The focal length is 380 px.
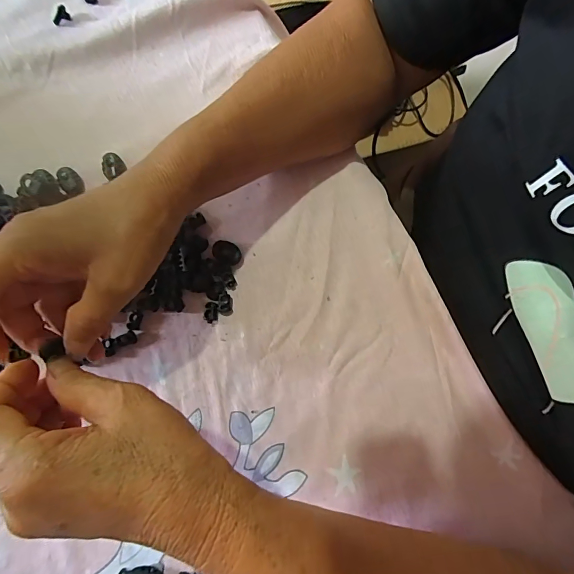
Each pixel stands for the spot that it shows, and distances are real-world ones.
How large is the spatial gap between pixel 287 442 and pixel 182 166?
0.654 feet

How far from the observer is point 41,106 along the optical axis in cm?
33.3

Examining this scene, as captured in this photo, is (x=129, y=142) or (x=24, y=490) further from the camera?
(x=129, y=142)

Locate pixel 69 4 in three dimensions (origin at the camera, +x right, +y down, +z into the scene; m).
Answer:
(-0.202, -0.262, 0.354)

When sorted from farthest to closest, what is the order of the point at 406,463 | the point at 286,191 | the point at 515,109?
1. the point at 286,191
2. the point at 406,463
3. the point at 515,109

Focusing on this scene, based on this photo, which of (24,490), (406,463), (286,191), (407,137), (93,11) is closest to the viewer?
(24,490)

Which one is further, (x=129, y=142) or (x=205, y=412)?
(x=129, y=142)

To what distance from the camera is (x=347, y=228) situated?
0.992 ft

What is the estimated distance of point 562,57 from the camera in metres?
0.184

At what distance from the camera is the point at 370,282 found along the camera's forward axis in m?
0.293

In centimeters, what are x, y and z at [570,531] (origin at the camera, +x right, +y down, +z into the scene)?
(18.7, 16.2, 25.2)

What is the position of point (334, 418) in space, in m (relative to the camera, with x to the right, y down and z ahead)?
(0.034, 0.095, 0.276)

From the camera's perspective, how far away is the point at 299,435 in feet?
0.903

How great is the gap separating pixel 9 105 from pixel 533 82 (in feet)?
1.305

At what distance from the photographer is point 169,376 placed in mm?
287

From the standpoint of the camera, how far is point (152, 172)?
22.6cm

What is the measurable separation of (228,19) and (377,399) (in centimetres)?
34.9

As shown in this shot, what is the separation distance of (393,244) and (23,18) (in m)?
0.395

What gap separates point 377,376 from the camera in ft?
0.915

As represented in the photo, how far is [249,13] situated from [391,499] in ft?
1.368

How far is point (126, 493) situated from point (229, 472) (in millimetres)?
46

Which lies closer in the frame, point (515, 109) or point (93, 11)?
point (515, 109)

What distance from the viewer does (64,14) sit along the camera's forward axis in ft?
1.153
